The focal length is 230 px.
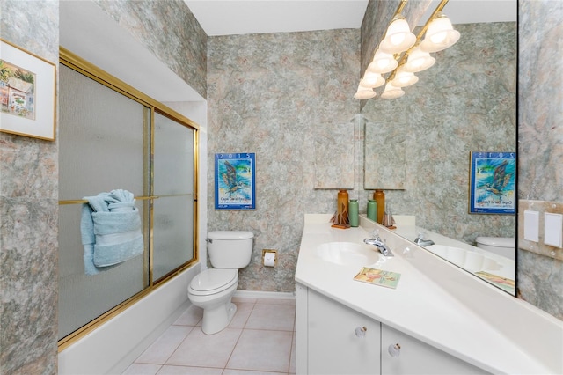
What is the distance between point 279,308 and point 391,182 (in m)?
1.56

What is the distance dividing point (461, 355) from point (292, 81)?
2.34 metres

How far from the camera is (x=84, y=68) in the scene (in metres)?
1.25

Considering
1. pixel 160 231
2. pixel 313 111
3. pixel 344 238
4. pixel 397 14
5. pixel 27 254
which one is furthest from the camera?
pixel 313 111

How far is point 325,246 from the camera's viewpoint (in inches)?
59.6

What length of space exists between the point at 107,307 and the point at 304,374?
125 cm

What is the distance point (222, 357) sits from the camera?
157 cm

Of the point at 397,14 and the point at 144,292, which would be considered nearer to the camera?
the point at 397,14

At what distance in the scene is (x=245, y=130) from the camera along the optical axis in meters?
2.38

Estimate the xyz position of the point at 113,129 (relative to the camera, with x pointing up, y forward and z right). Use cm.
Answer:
(37, 148, -108)

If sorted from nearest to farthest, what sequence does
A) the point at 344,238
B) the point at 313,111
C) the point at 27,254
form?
the point at 27,254, the point at 344,238, the point at 313,111

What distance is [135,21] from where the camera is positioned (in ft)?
4.74

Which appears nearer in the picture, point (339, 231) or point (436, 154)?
point (436, 154)

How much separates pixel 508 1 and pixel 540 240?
26.4 inches

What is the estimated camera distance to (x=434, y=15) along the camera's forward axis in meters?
1.07

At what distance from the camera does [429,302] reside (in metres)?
0.80

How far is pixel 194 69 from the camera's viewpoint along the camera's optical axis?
2191 millimetres

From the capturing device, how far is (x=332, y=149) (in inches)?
90.4

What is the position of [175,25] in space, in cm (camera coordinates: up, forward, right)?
(131, 187, -86)

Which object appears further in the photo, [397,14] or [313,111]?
[313,111]

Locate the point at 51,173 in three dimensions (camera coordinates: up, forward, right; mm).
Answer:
(57, 957, -956)

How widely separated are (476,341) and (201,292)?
1.63 metres

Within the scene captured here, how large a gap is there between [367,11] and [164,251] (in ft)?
8.99
